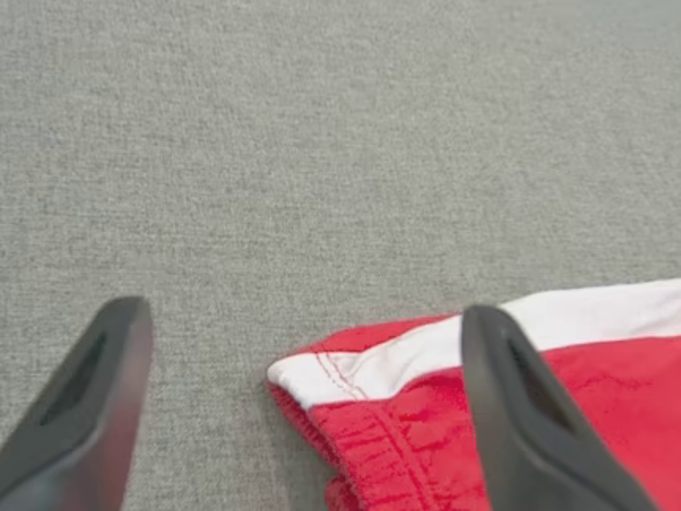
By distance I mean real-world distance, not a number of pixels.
Query: The point at (3, 401) from the point at (221, 464), distance? Reply in plain English.
Result: My estimate is 5.9 cm.
Query: camera distance: the point at (126, 21) less than the point at (598, 73)? Reply YES or NO.
Result: YES
Query: Which is farther out, the point at (487, 281) or the point at (292, 469)? Reply in plain English.
Result: It's the point at (487, 281).
Query: Measure the point at (487, 281) to the point at (664, 188), straight line. Reply in plain English.
Result: About 11.7 cm.
Query: What distance is the point at (664, 188) from the camera at? Reply in plain English.
Result: 34.2 cm, roughly.
Query: Is the point at (221, 464) more distant from the camera than 10 cm? Reply YES or NO.
Result: YES
